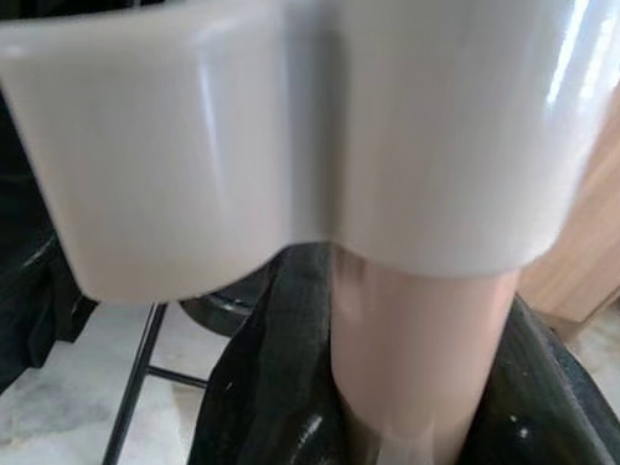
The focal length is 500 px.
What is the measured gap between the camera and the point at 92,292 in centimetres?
6.7

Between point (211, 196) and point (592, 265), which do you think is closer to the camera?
point (211, 196)

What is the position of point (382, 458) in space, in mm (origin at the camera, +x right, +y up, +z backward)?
(9, -28, -61)

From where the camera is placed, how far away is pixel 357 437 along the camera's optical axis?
61 millimetres

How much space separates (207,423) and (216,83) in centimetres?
3.9

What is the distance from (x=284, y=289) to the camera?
0.070m

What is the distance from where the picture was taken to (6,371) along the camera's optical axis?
27.56 inches

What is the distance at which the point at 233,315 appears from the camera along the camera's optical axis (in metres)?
0.501

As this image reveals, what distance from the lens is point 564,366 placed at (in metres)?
0.062

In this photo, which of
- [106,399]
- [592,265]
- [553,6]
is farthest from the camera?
[592,265]

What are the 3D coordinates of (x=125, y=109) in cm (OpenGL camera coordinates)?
(-1.9, 1.3, -5.3)

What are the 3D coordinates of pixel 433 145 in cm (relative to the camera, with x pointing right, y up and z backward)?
(1.3, 0.9, -5.4)

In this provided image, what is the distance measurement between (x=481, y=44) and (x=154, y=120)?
34mm

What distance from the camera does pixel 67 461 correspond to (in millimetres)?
689

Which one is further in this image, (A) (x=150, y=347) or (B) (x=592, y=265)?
(B) (x=592, y=265)

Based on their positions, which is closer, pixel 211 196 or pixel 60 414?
pixel 211 196

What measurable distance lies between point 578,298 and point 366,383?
117.8 cm

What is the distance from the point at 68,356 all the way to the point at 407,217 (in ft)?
2.871

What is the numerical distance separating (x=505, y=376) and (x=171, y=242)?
0.143 feet

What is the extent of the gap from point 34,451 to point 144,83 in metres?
0.800

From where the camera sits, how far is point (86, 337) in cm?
83.9

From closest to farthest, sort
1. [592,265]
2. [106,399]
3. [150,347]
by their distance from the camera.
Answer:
[150,347], [106,399], [592,265]

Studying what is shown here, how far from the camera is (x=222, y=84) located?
5.4 centimetres
